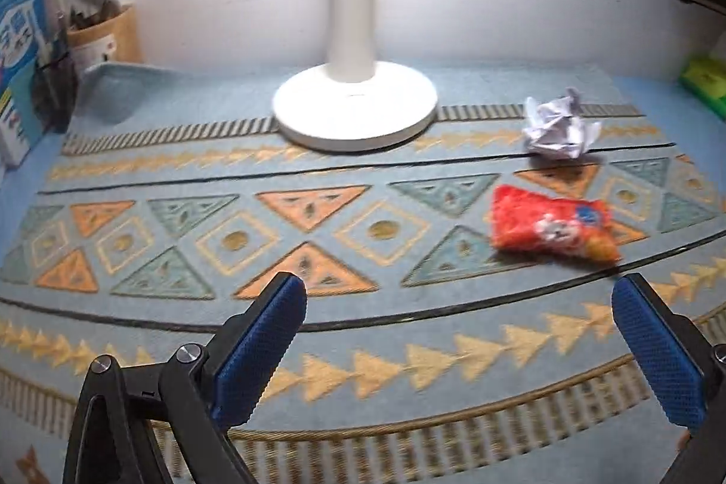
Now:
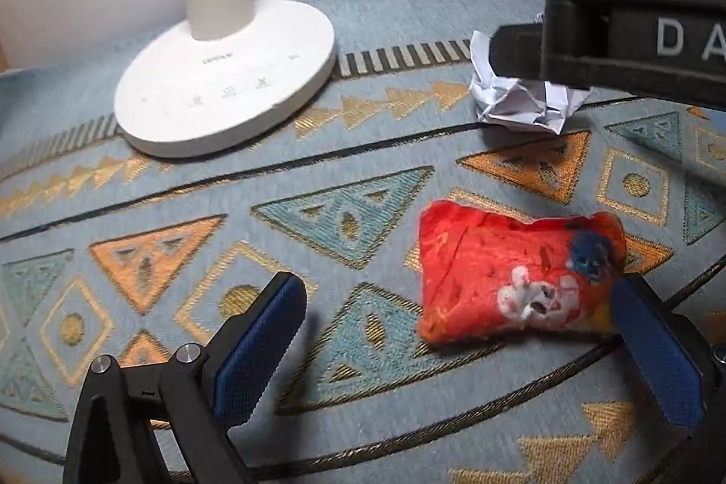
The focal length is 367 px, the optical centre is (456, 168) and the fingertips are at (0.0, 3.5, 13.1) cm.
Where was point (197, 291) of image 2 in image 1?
[352, 222]
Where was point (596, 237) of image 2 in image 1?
[593, 209]
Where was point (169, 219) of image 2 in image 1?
[328, 184]
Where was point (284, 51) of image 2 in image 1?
[401, 97]
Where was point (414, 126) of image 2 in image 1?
[488, 152]
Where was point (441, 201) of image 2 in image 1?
[506, 187]
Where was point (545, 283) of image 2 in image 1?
[561, 221]
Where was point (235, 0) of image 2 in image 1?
[367, 58]
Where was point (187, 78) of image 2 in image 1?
[335, 103]
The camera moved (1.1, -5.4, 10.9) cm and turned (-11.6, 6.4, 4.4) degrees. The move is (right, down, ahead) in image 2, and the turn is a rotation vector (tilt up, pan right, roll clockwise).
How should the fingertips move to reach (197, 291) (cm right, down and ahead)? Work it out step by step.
Same point in image 1: (352, 222)
Lens distortion: too large to triangulate
Depth: about 11.2 cm
Right of the camera: about -10.2 cm
Down from the camera: about 4.8 cm
Offset = (right, down, depth) - fingertips = (-10.2, 4.8, 11.2) - (0.0, 3.5, 13.1) = (-10.2, 1.3, -1.9) cm
Between the fingers? no
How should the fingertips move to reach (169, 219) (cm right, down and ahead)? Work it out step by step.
Same point in image 1: (328, 184)
Lens distortion: too large to triangulate
Depth: about 12.8 cm
Right of the camera: about -13.0 cm
Down from the camera: about 2.3 cm
Offset = (right, down, depth) - fingertips = (-13.0, 2.3, 12.8) - (0.0, 3.5, 13.1) = (-13.0, -1.2, -0.3) cm
Between the fingers? no
